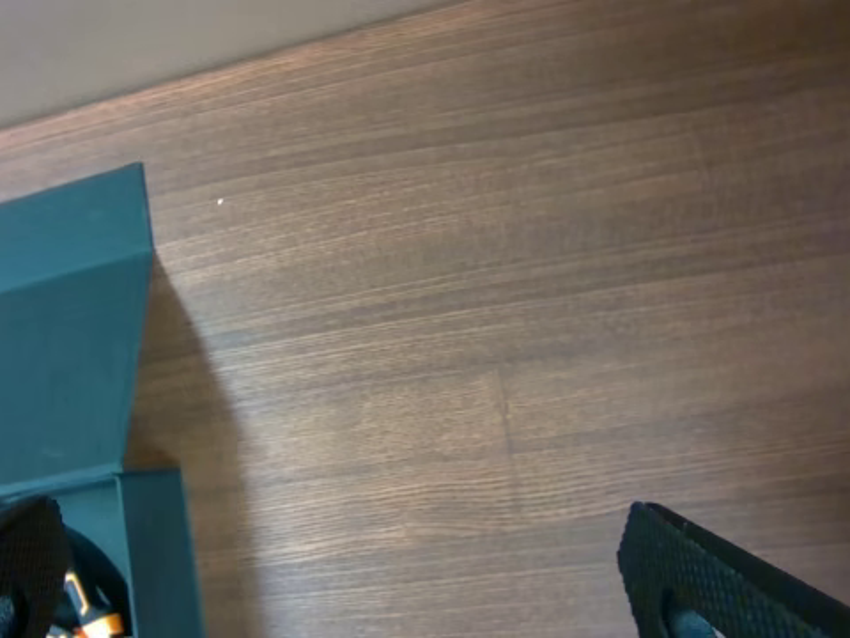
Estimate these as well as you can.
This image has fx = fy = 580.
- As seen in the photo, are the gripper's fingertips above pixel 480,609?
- Yes.
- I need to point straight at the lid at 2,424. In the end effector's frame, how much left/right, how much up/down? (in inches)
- Left by 8.9 in, then down by 5.8 in.
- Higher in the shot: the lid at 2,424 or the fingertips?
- The lid at 2,424.
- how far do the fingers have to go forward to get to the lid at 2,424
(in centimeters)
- 23.8 cm.
